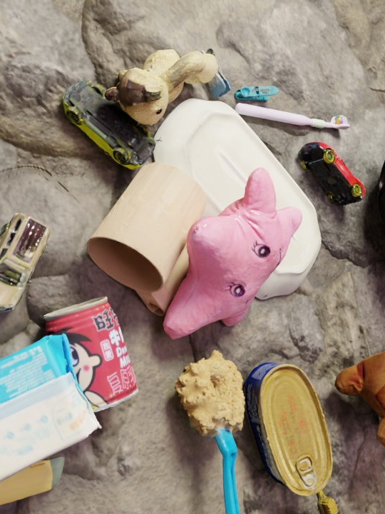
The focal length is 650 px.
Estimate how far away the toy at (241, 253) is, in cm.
67.1
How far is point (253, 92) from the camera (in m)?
0.801
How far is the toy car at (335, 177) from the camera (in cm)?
85.2
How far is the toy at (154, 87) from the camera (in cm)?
68.6
